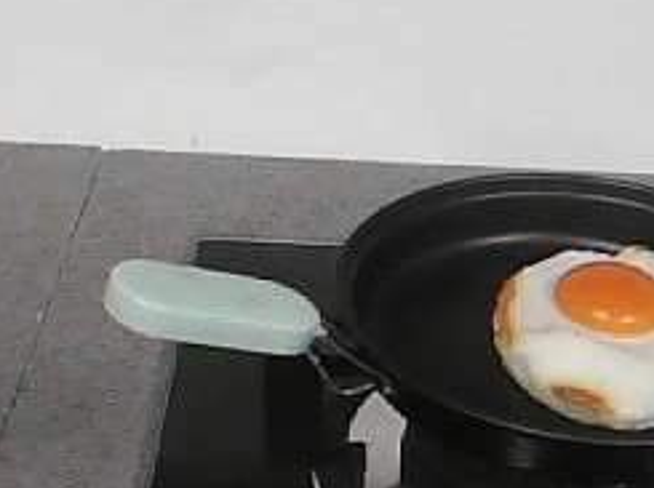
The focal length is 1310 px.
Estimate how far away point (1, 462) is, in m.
0.487
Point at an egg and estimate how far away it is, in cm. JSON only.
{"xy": [620, 340], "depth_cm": 43.8}
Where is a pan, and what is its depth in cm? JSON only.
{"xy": [420, 273], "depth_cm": 47.8}
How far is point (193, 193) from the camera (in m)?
0.672
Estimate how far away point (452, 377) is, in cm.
43.5
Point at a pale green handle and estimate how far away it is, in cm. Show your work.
Position in the image: (177, 302)
Edges: (105, 292), (321, 324)
Size in the image = √((321 - 105)² + (324 - 292)²) = 218 px
Physical size ≈ 6.4 cm
Depth = focal length · physical size / size in the image = 1310 · 6.4 / 218 = 38.5 cm
